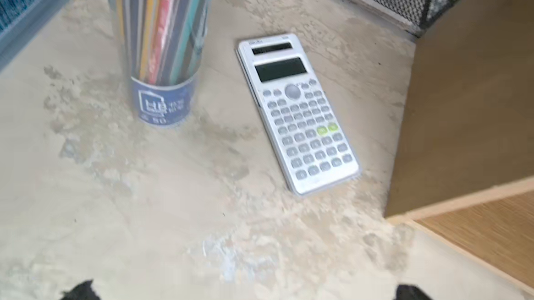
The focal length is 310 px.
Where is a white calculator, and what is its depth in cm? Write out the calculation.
Position in the image: (307, 136)
Endpoints: (268, 37), (328, 186)
Size in pixels = sqrt((328 - 268)**2 + (186 - 37)**2) = 161 px
Real size ~ 17.0 cm
Depth = focal length * real size / size in pixels = 310 * 17.0 / 161 = 32.7 cm
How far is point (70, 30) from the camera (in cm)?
31.6
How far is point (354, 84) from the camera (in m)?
0.380
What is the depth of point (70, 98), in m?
0.286
